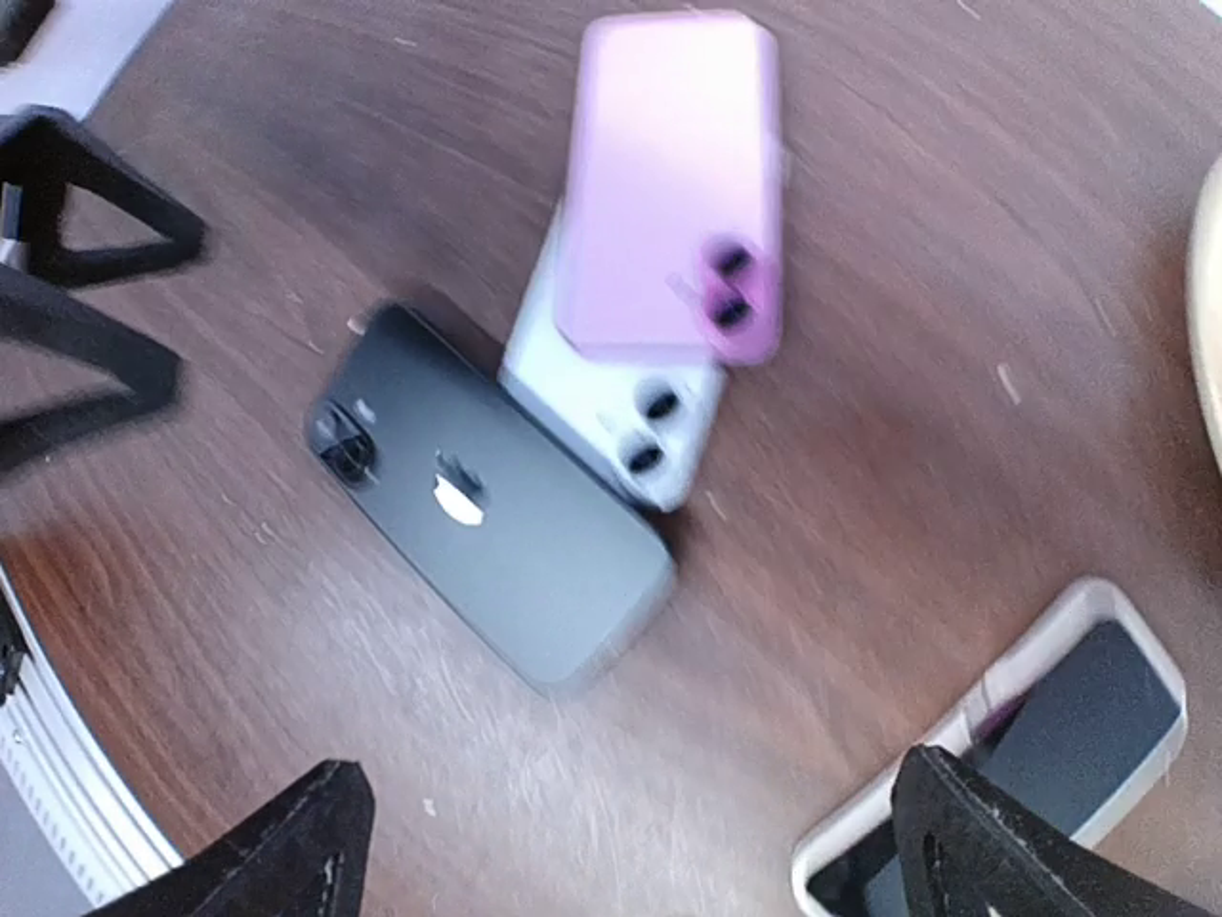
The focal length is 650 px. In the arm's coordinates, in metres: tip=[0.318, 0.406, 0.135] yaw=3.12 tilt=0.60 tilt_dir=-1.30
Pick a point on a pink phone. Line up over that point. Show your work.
Pink phone: pixel (673, 209)
Going straight down, the gripper lands at: (698, 671)
Error right in the picture ≈ -0.002 m
Error up in the picture ≈ 0.157 m
Picture right, in the arm's axes = (cos(yaw), sin(yaw)) = (cos(3.12), sin(3.12)) = (-1.000, 0.022)
Picture up, in the arm's axes = (-sin(yaw), cos(yaw)) = (-0.022, -1.000)
Move = error right × picture right + error up × picture up = -0.002 × (-1.000, 0.022) + 0.157 × (-0.022, -1.000) = (-0.001, -0.157) m
Target = tip + move = (0.318, 0.406) + (-0.001, -0.157) = (0.317, 0.249) m
Distance to move = √((-0.001)² + (-0.157)²) = 0.157 m
Lined up already (within 0.02 m)? 0.157 ≥ 0.02, so no
